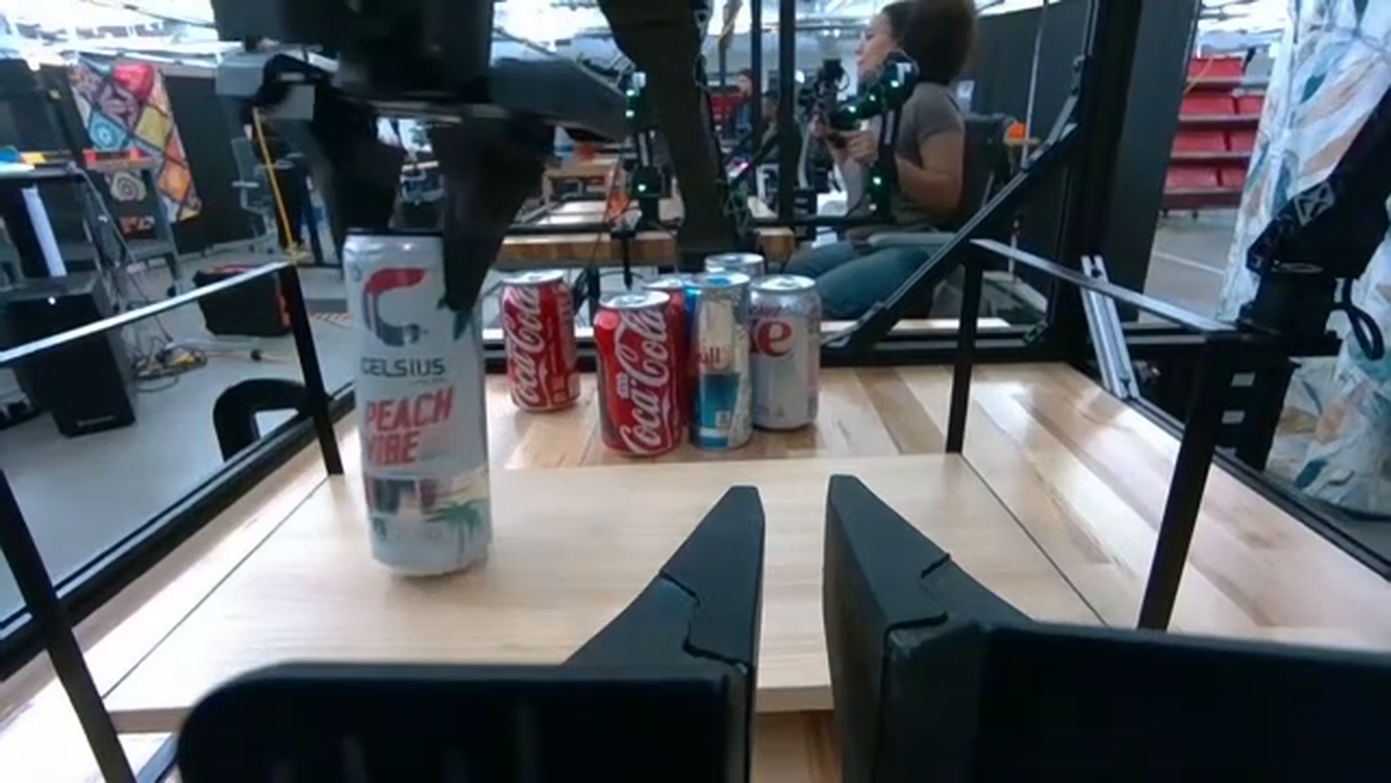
narrower than 0.12 m, the silver-and-white aluminium drink can located at x=422, y=416? True or false?
True
Width across the red can located at x=537, y=305, please. Reply in plain English.
Something like 0.06 m.
I want to know how far the red can located at x=537, y=305 is from the camera. Reply in plain English.
The depth is 0.62 m.
Longest visible extent of the red can located at x=537, y=305? Reply in plain English.
It measures roughly 0.13 m.
Q: distance between the red can located at x=537, y=305 and the silver-and-white aluminium drink can located at x=422, y=416? Reply in plain English.
They're about 0.31 m apart.
longest dimension the silver-and-white aluminium drink can located at x=422, y=416
Reply in plain English.
It's about 0.16 m long.
